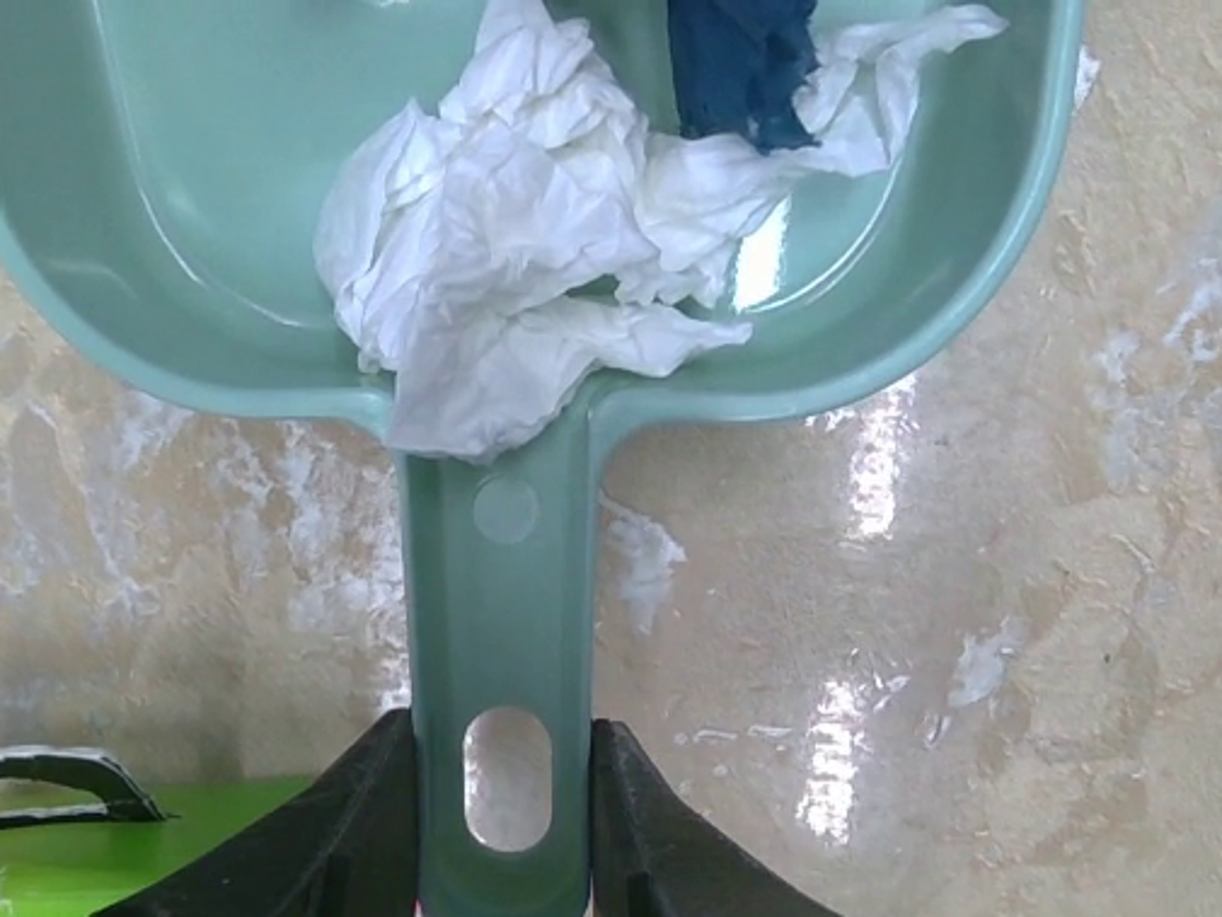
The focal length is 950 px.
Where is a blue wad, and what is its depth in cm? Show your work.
Position in the image: (739, 61)
Endpoints: (673, 77), (804, 77)
Apparent size = 804 − 673 = 131 px
True size ≈ 1.7 cm
Distance = focal length × true size / apparent size = 950 × 1.7 / 131 = 12.3 cm
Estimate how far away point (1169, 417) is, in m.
0.172
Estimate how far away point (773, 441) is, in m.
0.180
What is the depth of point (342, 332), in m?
0.146
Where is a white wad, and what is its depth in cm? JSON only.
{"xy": [497, 231], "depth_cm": 11.8}
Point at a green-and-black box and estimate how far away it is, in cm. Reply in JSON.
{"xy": [15, 872], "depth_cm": 15.3}
